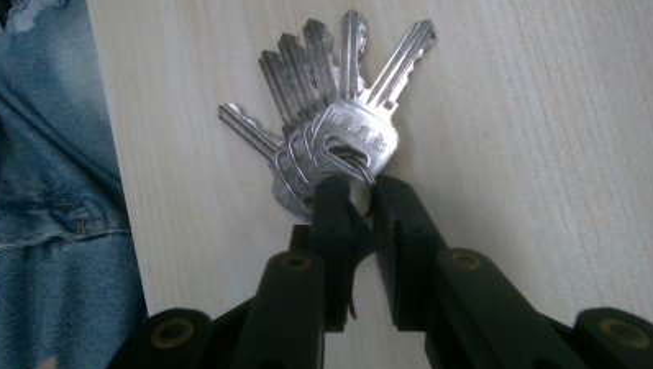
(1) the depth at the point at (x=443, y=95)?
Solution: Looks like 10.4 centimeters.
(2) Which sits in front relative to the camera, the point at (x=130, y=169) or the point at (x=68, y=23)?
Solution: Looks like the point at (x=130, y=169).
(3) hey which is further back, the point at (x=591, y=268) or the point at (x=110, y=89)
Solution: The point at (x=110, y=89), by depth.
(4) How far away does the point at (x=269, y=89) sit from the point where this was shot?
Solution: The point at (x=269, y=89) sits about 11.8 centimeters away.
